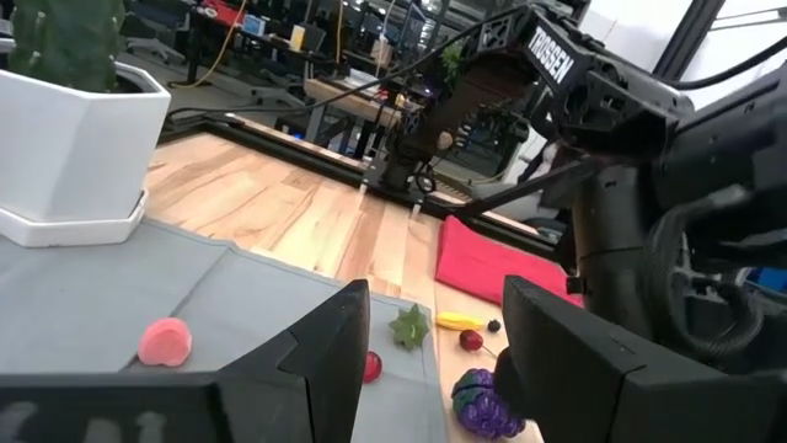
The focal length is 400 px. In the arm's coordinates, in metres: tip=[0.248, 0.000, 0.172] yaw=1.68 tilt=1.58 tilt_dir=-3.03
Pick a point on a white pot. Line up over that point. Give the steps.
White pot: at (74, 135)
Spot straight below the gripper: below the image
Gap right in the image ≈ -0.240 m
Gap up in the image ≈ 0.200 m
Image right, in the arm's axes = (cos(yaw), sin(yaw)) = (cos(1.68), sin(1.68)) = (-0.109, 0.994)
Image up, in the arm's axes = (-sin(yaw), cos(yaw)) = (-0.994, -0.109)
Move = gap right · image right + gap up · image up = -0.240 · (-0.109, 0.994) + 0.200 · (-0.994, -0.109) = (-0.173, -0.260) m
Goal = tip + move = (0.248, 0.000) + (-0.173, -0.260) = (0.075, -0.260) m
Distance to move = √((-0.173)² + (-0.260)²) = 0.312 m
Lined up to begin with (within 0.02 m)? 0.312 ≥ 0.02, so no
